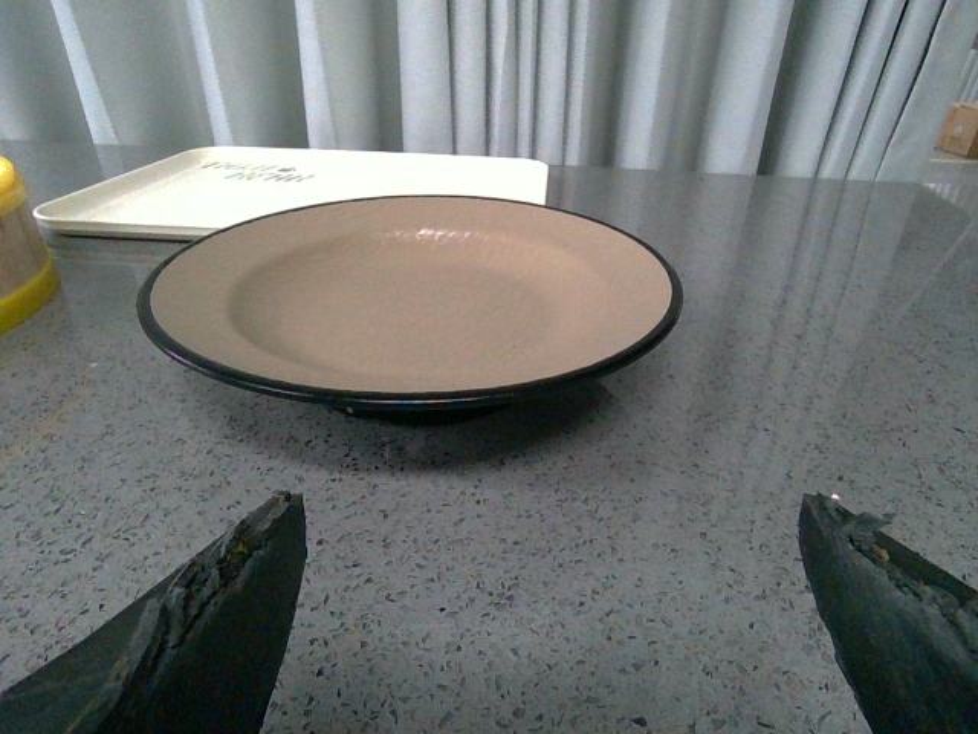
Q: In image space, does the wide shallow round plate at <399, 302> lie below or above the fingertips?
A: Above
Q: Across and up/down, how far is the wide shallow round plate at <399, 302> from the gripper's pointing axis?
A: Left: 5.4 cm and down: 5.3 cm
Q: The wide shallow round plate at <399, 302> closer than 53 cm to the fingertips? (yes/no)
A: Yes
